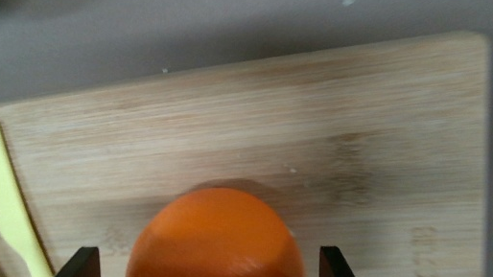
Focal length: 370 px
[INFO] TCP correction for the wooden cutting board near x=307, y=129: right: 4.3 centimetres, then up: 5.5 centimetres
[INFO] tool-frame planar gripper move to the yellow knife near x=11, y=206: left: 11.0 centimetres, then up: 1.0 centimetres
[INFO] the orange near x=211, y=265 left-right offset relative to the gripper: right: 0.2 centimetres
[INFO] camera depth of the wooden cutting board near x=307, y=129: 16.5 centimetres
